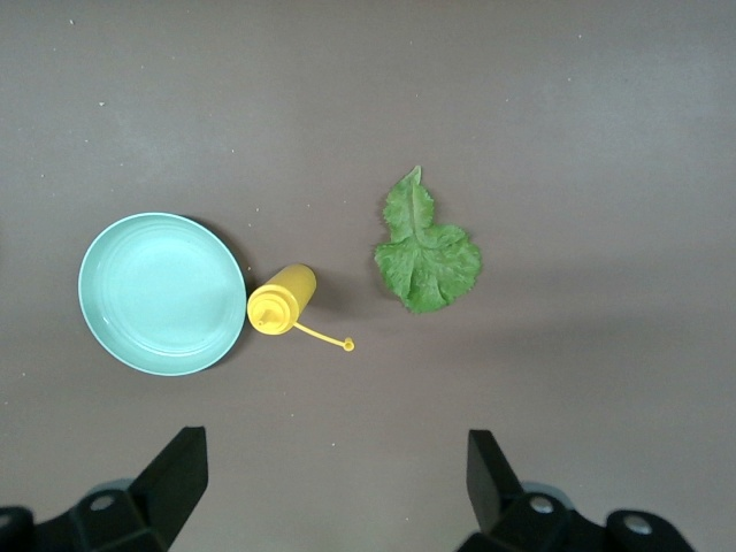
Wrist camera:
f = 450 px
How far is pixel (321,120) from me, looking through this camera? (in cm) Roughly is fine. The depth of pixel (321,120) is 51 cm.
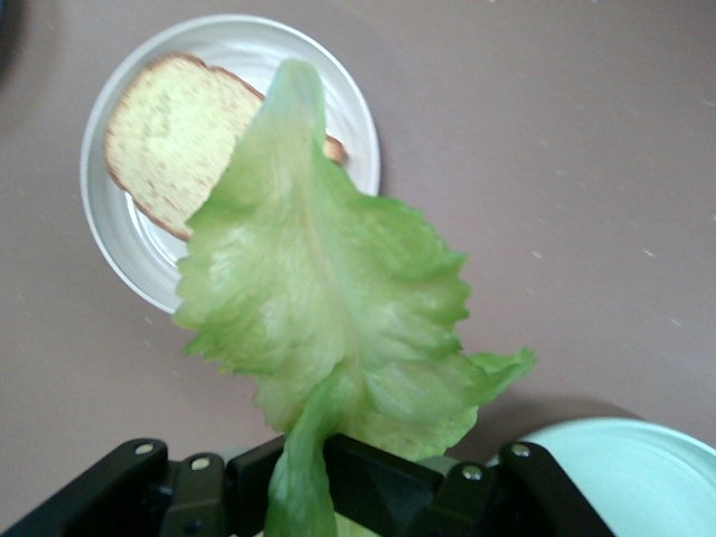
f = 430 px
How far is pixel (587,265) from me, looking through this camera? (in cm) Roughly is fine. The depth of pixel (587,265) is 28 cm.
